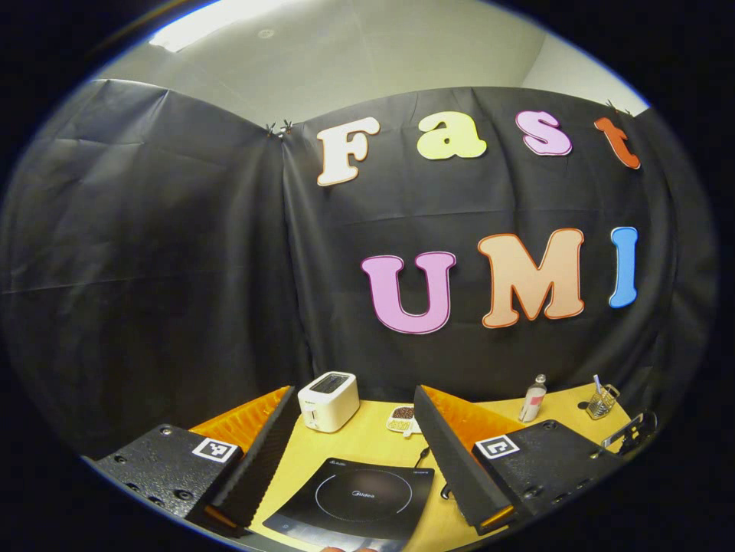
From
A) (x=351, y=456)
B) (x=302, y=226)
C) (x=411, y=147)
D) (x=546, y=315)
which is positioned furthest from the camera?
(x=302, y=226)

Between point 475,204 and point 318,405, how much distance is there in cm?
84.3

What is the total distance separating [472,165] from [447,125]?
211 millimetres

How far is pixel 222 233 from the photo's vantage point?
67.1cm

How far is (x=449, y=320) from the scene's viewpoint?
2.413ft

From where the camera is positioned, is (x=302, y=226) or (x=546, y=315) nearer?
(x=546, y=315)

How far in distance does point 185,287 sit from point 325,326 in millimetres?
546

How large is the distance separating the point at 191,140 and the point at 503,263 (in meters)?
1.098

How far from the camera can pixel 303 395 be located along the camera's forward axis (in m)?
0.646

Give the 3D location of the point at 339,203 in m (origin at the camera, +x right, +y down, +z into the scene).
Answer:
(-0.101, -0.304, 0.864)

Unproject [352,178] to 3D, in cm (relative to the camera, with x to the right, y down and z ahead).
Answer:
(-5.2, -41.2, 84.4)

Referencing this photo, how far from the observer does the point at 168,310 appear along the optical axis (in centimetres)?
47.4

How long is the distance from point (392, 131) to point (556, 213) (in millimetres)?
663

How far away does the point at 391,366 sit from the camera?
0.824 meters

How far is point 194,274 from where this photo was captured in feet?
1.855

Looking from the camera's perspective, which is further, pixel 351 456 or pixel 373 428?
pixel 373 428

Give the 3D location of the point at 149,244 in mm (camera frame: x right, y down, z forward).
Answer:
(-556, -96, 440)

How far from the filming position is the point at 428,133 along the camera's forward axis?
0.721 meters

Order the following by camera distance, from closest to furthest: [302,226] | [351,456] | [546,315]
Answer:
[351,456], [546,315], [302,226]

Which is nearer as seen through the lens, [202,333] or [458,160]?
[202,333]

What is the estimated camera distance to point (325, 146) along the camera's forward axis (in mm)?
877

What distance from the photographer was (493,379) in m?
0.689

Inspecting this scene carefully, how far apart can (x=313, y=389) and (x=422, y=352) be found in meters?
0.384
